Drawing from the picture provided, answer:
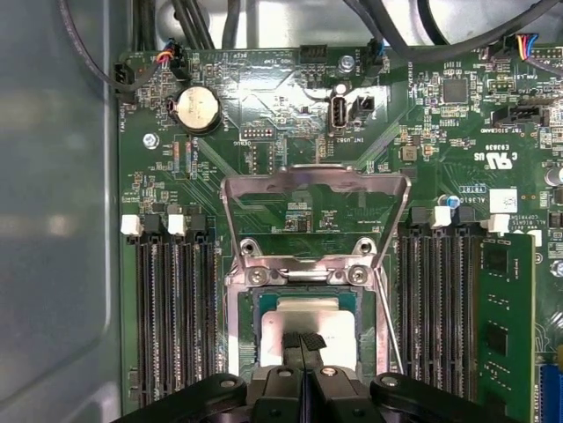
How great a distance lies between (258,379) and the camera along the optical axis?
0.369 feet

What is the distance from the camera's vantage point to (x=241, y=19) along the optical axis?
7.20 inches

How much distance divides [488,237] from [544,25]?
4.63 inches

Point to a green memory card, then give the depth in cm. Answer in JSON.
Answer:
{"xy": [506, 327], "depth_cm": 14.2}

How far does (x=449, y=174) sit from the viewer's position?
0.166 meters

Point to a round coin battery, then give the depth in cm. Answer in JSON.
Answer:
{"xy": [195, 108], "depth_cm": 16.2}

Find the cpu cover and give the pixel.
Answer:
(317,183)

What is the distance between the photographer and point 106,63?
161 millimetres

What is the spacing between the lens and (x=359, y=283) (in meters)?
0.161

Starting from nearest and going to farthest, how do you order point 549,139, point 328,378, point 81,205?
1. point 328,378
2. point 81,205
3. point 549,139

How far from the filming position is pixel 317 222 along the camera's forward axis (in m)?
0.167

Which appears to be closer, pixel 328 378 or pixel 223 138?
pixel 328 378

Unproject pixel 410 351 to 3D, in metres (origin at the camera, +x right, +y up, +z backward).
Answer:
(0.062, -0.064, -0.164)

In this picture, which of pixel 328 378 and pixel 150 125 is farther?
pixel 150 125

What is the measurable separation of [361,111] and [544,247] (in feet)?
0.356

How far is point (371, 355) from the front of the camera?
0.164m

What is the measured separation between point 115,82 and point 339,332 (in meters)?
0.148

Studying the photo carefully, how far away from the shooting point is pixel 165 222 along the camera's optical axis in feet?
0.517

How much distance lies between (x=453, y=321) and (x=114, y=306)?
0.159 meters

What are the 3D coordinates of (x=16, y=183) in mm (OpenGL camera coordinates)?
(-82, 10, -107)
